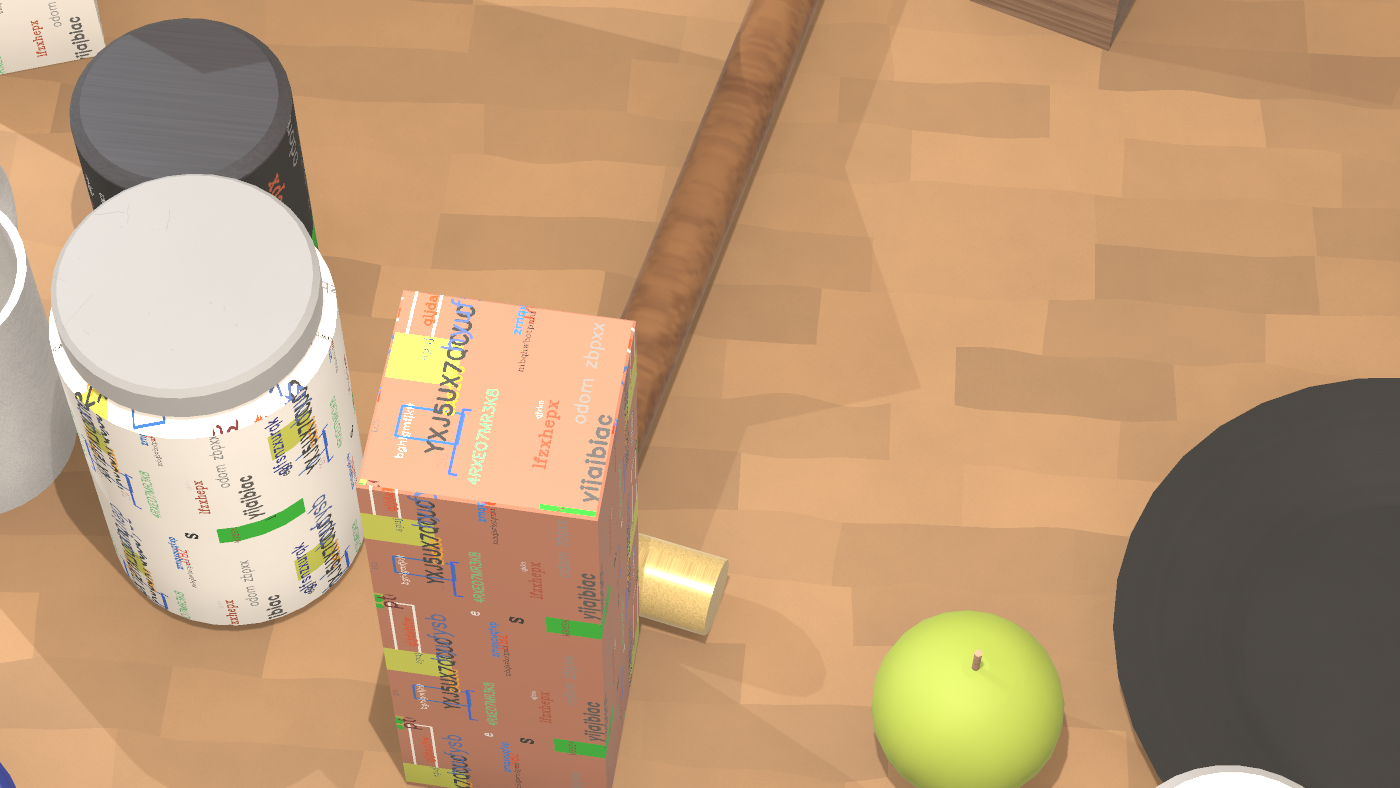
**depth of the spot at pixel 1076,642
Answer in a sentence.**
As far as I can tell, the spot at pixel 1076,642 is 40.7 inches from the camera.

**The jar at 211,396 is how far from the camera? Answer in a sentence.**
The camera's distance to the jar at 211,396 comes out to 35.7 inches.

**Which is farther from the spot the photo was taken from, the spot at pixel 332,217 or the box at 505,540? Answer in a sentence.**
Of the spot at pixel 332,217 and the box at 505,540, the one with the larger depth is the spot at pixel 332,217.

**Could you estimate how far the spot at pixel 1298,290 is from the camera? Answer in a sentence.**
Measured from the camera, the spot at pixel 1298,290 is 43.7 inches away.

**Taking depth into account, what's the distance between the box at 505,540 and the jar at 211,396? Answer in a sentence.**
Measured point to point, the box at 505,540 and the jar at 211,396 are 4.7 inches apart.

**How far is the spot at pixel 425,286 from me, looking through this camera? Answer in a sentence.**
The distance between the lens and the spot at pixel 425,286 is 43.5 inches.

